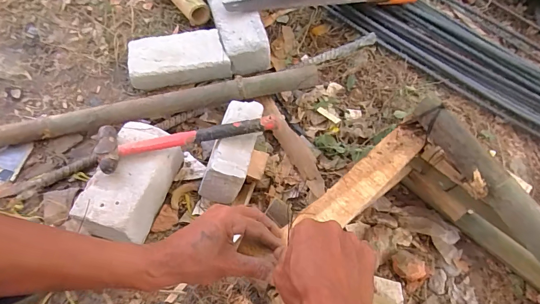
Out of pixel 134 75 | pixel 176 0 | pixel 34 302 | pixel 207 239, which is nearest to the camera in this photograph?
pixel 207 239

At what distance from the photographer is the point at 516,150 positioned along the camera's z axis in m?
0.78

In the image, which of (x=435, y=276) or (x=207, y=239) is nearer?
(x=207, y=239)

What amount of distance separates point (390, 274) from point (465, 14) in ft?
2.60

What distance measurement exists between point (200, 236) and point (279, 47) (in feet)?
1.96

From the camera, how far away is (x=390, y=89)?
0.83m

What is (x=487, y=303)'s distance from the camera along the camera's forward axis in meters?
0.62

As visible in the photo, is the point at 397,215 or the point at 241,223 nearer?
the point at 241,223

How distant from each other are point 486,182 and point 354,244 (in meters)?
0.27

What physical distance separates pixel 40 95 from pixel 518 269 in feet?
3.37

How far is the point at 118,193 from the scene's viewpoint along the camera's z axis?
571 millimetres

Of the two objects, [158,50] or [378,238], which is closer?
[378,238]

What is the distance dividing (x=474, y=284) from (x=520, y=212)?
0.779ft

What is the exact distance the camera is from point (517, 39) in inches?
37.87

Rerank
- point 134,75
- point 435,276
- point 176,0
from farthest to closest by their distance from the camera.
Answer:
1. point 176,0
2. point 134,75
3. point 435,276

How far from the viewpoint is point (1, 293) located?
31.2 cm

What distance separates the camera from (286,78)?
750 millimetres

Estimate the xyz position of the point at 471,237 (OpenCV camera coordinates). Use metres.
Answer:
(0.388, 0.164, 0.670)

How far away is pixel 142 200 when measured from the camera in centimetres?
58.3

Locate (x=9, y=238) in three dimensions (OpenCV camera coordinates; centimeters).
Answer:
(-23.8, 7.9, 31.9)

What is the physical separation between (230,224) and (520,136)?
73.9 cm

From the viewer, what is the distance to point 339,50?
86.8cm

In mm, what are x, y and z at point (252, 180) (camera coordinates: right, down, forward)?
(-35, 57, 696)
